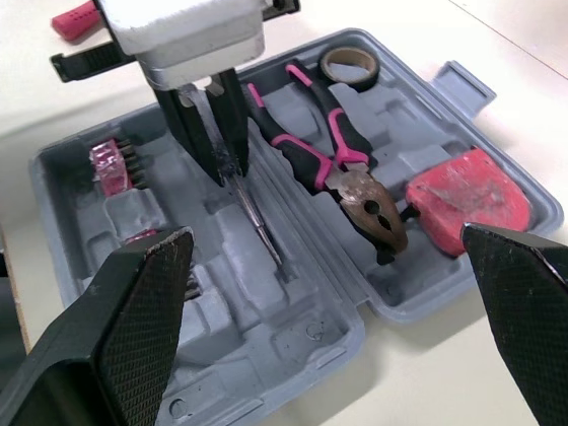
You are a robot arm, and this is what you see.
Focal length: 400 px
the surface at x=305, y=360 camera distance: 182 mm
the surface at x=187, y=207 camera distance: 229 mm
the surface at x=421, y=72 camera distance: 292 mm
the surface at x=166, y=261 camera distance: 86 mm
the surface at x=369, y=384 camera distance: 183 mm
the surface at x=431, y=47 camera distance: 307 mm
the surface at x=365, y=185 camera range: 222 mm
